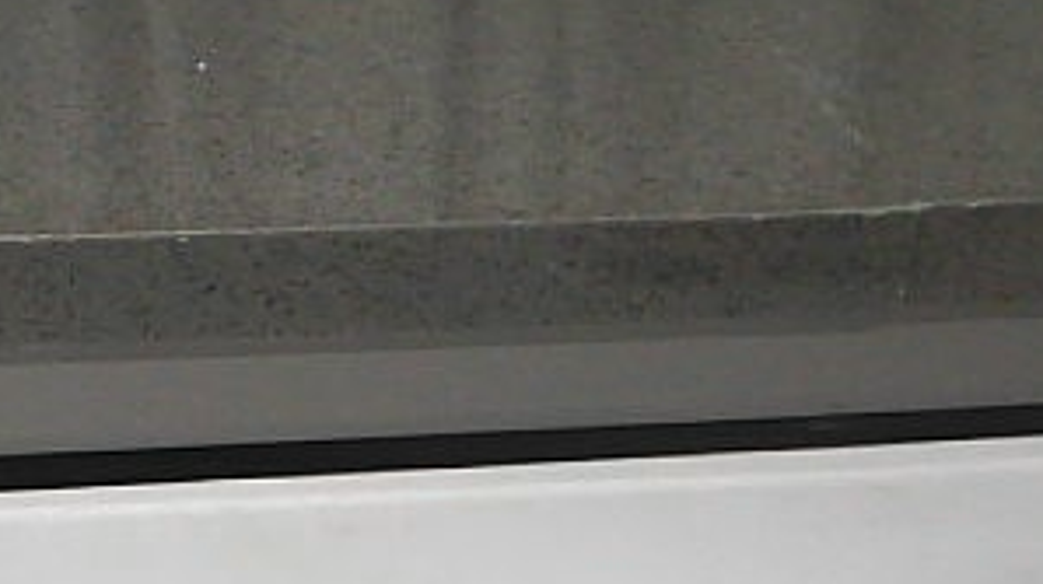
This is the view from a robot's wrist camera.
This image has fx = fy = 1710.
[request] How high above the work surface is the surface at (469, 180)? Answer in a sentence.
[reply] Measured up from the work surface, the surface at (469, 180) is at 0.096 m.
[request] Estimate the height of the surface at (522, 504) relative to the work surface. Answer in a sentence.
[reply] Measured up from the work surface, the surface at (522, 504) is at 0.000 m.
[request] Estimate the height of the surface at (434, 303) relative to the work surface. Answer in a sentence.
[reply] Relative to the work surface, the height of the surface at (434, 303) is 0.068 m.
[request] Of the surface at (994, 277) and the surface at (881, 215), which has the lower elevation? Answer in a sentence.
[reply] The one that's lower is the surface at (994, 277).
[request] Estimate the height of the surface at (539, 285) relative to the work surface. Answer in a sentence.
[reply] The surface at (539, 285) is 0.073 m above the work surface.
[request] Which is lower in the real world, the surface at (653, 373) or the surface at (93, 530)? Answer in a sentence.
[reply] The one that's lower is the surface at (93, 530).
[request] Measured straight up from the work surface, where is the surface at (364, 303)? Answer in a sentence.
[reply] The surface at (364, 303) is 0.069 m above the work surface.
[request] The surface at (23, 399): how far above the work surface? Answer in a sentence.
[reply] Relative to the work surface, the height of the surface at (23, 399) is 0.034 m.
